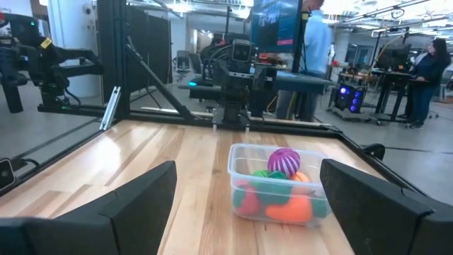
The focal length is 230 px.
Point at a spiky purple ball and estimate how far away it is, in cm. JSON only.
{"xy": [284, 162], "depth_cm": 37.1}
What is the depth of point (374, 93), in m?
4.38
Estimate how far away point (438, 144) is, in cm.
348.9
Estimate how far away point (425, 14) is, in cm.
421.6
